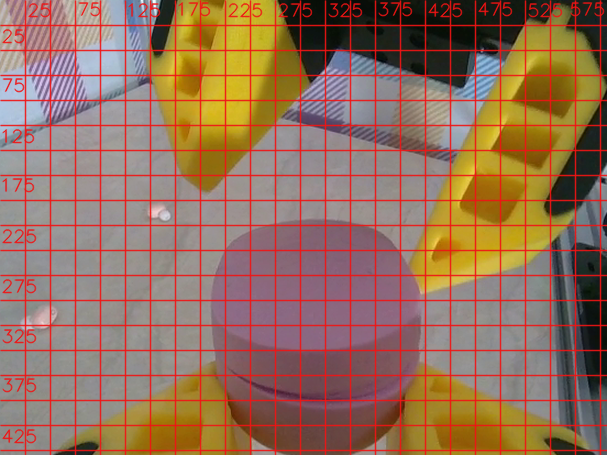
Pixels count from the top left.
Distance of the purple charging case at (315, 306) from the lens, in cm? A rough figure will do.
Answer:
7
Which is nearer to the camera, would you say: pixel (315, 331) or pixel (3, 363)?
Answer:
pixel (315, 331)
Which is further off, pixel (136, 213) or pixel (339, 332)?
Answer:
pixel (136, 213)
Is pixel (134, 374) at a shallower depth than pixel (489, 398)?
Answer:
No.
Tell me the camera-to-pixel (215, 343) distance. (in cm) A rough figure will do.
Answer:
8
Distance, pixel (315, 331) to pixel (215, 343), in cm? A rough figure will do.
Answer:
2
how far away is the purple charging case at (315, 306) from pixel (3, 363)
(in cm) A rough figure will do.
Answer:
36
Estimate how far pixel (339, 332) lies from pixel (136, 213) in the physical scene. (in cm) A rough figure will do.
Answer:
47
